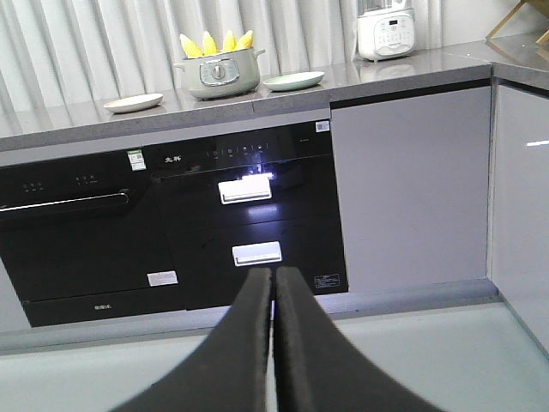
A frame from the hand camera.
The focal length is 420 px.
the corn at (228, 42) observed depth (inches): 57.9
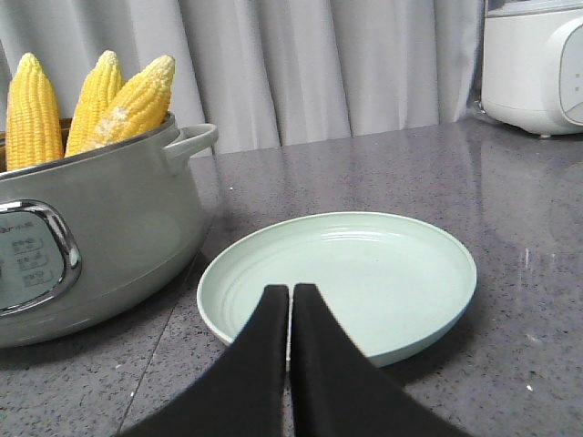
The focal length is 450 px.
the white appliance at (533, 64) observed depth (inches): 23.4
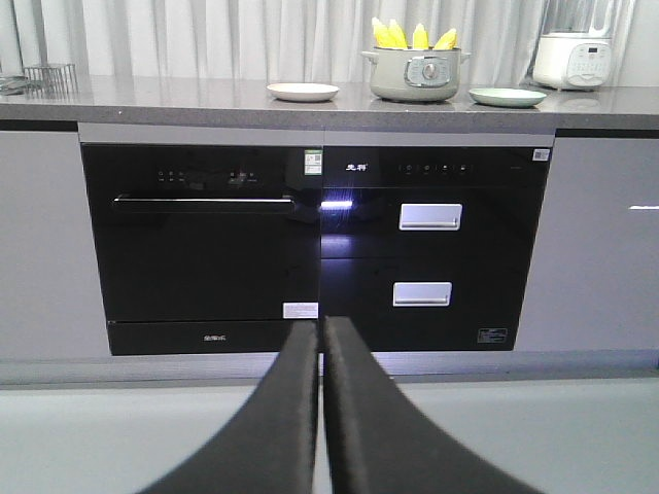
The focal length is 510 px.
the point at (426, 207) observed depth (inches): 53.2
